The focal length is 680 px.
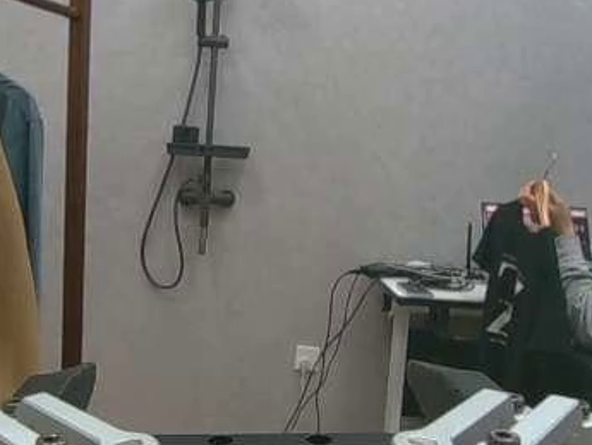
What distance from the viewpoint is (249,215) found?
2.270 meters

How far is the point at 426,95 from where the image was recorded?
7.474 ft

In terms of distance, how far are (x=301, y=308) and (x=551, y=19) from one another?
4.089 feet

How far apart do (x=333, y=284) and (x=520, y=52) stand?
97.2cm

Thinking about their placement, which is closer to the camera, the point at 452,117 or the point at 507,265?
the point at 507,265

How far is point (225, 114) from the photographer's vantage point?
222.5 cm

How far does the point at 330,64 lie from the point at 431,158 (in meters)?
0.458

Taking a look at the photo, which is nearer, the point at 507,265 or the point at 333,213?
the point at 507,265

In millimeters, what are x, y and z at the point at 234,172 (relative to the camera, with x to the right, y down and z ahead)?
(-208, -165, 2249)

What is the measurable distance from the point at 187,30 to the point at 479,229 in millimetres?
1167

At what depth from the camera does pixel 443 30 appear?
2.258m

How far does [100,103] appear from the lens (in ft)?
7.015

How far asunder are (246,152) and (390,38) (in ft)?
1.975

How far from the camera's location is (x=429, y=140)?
2.296 meters

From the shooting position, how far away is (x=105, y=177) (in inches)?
86.87

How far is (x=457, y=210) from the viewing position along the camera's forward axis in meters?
2.332

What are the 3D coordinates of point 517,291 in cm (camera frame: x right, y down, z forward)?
(51.0, 16.0, 163.9)

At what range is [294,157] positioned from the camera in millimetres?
2261

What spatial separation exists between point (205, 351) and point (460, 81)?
1238 mm

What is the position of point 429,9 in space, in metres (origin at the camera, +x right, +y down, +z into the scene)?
(0.429, -0.690, 2.247)
